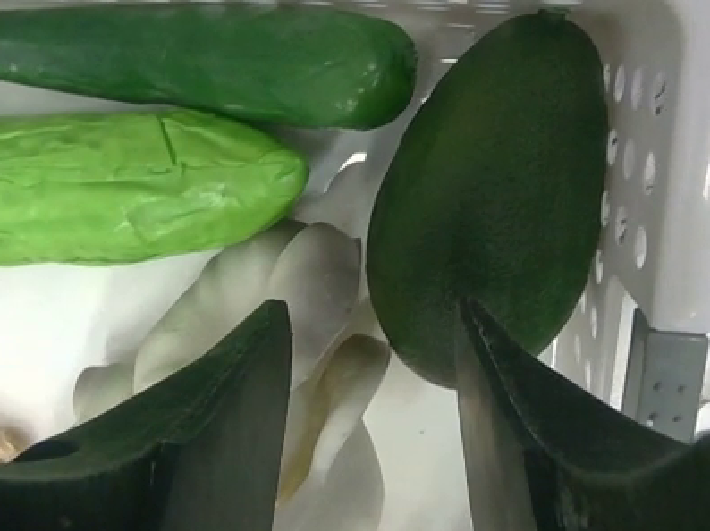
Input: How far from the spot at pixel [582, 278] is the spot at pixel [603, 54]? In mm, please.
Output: 53
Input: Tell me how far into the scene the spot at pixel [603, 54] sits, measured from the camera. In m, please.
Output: 0.159
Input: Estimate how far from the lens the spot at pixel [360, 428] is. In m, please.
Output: 0.195
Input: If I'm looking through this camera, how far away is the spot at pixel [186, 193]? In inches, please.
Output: 7.1
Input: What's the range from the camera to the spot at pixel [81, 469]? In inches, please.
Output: 2.7
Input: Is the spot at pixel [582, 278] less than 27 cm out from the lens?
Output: yes
